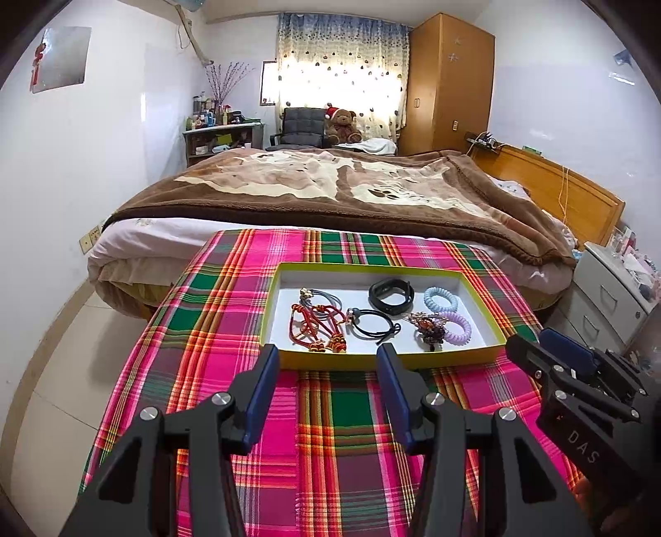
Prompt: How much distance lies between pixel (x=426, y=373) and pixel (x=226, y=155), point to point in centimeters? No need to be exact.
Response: Approximately 149 cm.

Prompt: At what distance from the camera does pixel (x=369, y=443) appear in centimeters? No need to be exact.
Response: It's about 19 cm away.

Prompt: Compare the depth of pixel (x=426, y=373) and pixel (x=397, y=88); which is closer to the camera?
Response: Pixel (x=426, y=373).

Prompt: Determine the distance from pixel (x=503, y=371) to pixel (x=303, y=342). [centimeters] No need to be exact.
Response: 25 cm

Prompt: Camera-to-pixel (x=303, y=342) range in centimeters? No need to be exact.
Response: Around 27 cm.

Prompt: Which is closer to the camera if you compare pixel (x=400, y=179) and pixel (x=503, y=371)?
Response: Pixel (x=503, y=371), I think.

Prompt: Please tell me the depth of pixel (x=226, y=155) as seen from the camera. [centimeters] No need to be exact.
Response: Roughly 126 cm from the viewpoint.

